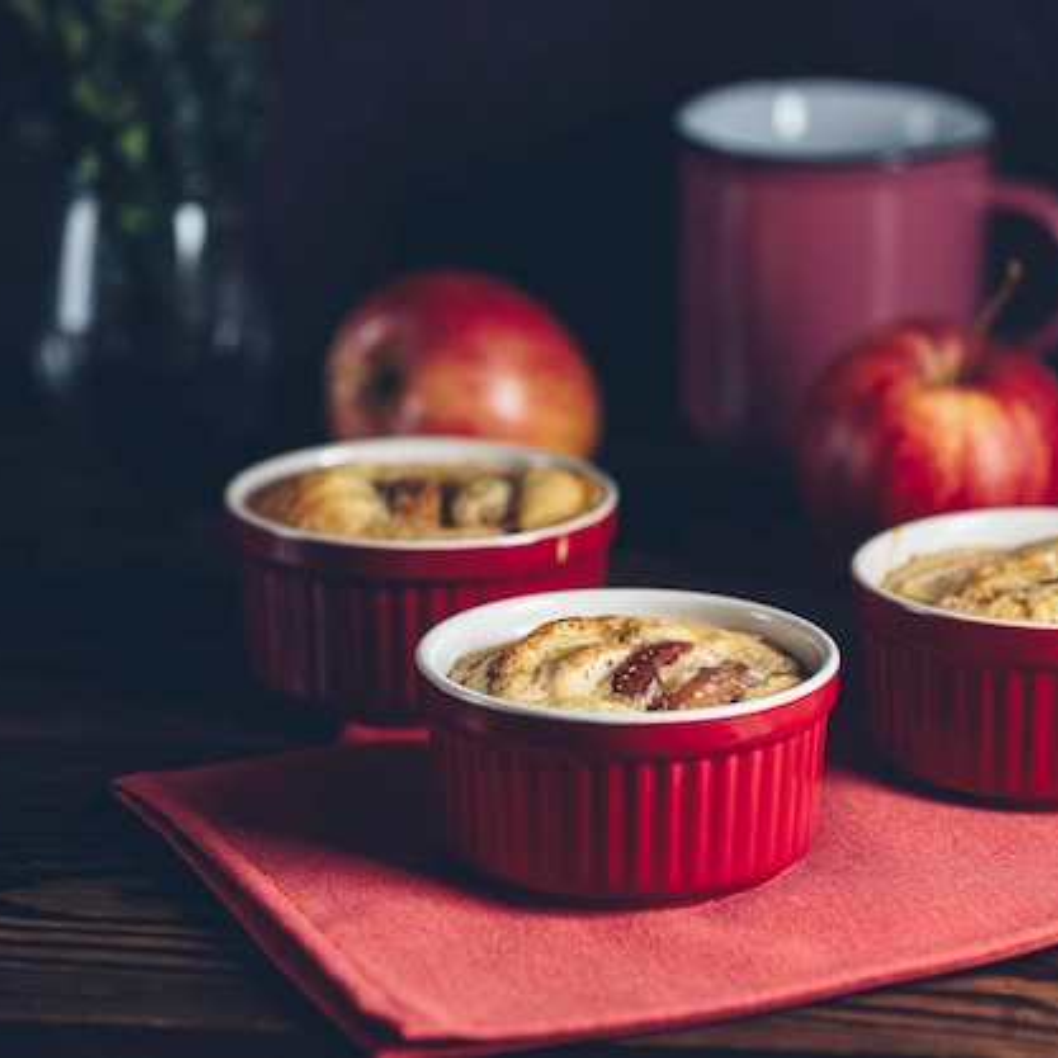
Seen from the camera, of the glass vase and the red ceramic ramekin at <627, 762> the further one is the glass vase.
Seen from the camera, of the baked apple cake at <630, 666> and the surface at <1003, 16> the further one is the surface at <1003, 16>.
Seen from the camera, of the pink ceramic mug and the surface at <90, 896> the further one is the pink ceramic mug.
The blurred background apple at <460, 366> sits 98 cm from the camera.
Looking through the camera, the red apple at <932, 432> is about 91 cm away.
The z-distance from the camera to the surface at <960, 189> is 100 cm.
The actual distance between the pink ceramic mug at <838, 237> and the glass vase at <161, 338> is close to 20 cm.
The surface at <825, 587> is at a depth of 92 cm.
